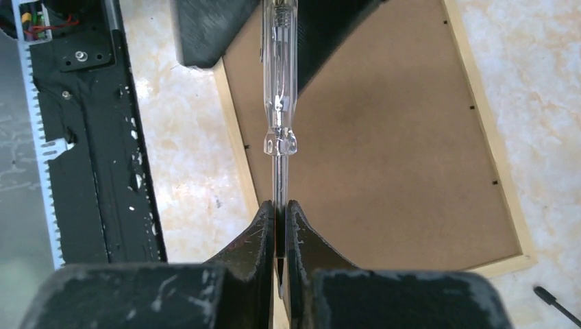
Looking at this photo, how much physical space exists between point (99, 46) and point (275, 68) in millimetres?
378

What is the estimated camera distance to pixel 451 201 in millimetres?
384

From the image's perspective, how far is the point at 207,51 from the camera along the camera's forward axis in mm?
88

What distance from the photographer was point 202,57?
89 mm

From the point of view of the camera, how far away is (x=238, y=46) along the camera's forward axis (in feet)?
1.30

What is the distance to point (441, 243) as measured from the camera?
38.1 cm

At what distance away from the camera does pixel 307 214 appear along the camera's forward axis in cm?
37.8

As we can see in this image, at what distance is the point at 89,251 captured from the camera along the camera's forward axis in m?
0.36

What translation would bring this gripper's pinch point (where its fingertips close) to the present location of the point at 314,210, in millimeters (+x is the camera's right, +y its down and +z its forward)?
(34, 36, 230)

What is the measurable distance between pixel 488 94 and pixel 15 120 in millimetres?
624

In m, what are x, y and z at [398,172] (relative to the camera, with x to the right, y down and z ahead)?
(0.140, 0.008, 0.385)

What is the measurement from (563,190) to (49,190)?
2.198 ft

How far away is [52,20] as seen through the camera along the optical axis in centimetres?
38.4

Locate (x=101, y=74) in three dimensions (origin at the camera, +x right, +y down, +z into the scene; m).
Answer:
(-0.250, -0.122, 0.387)

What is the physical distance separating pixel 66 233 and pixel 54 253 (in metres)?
0.03

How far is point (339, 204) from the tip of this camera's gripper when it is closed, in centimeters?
24.3

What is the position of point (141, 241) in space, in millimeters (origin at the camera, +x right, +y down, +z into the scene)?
(-188, 95, 371)

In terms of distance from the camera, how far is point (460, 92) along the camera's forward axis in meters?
0.39

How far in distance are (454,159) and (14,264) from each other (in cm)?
57.1

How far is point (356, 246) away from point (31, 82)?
0.47m

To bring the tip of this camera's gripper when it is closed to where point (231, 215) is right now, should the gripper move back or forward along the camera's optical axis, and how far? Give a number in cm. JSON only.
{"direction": "forward", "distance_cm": 23.0}

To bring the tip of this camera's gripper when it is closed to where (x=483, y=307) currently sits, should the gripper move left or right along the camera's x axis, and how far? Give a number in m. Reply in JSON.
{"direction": "right", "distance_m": 0.025}
